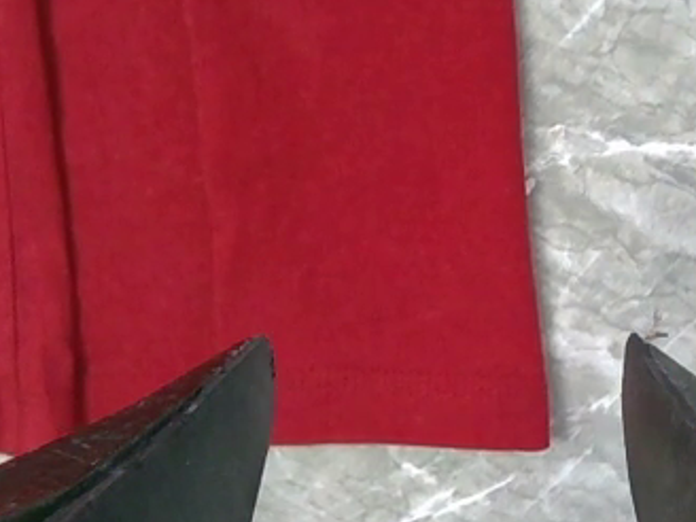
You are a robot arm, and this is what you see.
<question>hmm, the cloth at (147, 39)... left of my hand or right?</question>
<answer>left</answer>
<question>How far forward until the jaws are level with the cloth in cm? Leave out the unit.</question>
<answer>15.6</answer>
